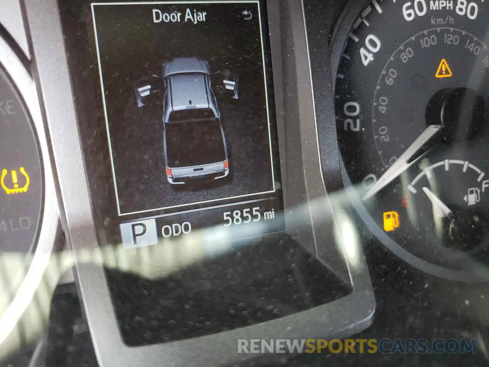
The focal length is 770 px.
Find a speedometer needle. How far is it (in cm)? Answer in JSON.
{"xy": [402, 161], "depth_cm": 29.0}
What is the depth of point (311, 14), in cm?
26.8
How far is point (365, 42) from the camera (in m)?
0.283
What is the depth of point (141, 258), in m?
0.260
